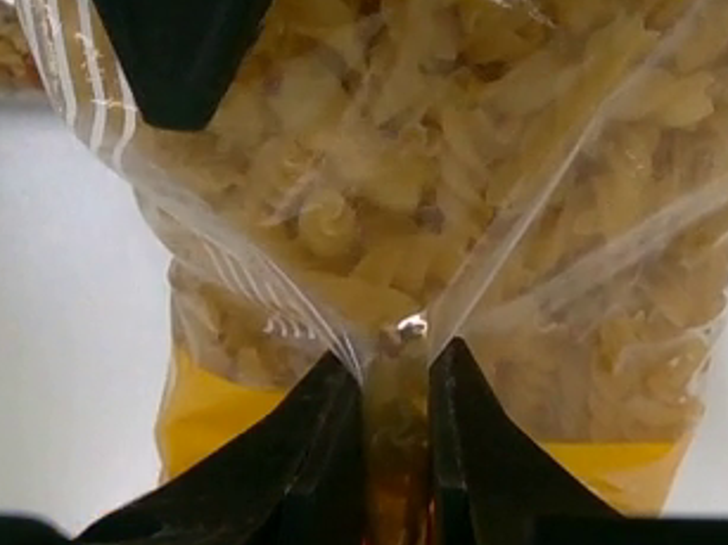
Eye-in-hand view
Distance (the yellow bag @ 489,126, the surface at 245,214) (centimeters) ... 4.3
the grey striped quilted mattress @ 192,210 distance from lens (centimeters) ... Not found.
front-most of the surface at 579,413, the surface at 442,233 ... surface at 442,233
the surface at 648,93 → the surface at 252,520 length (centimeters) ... 11.5
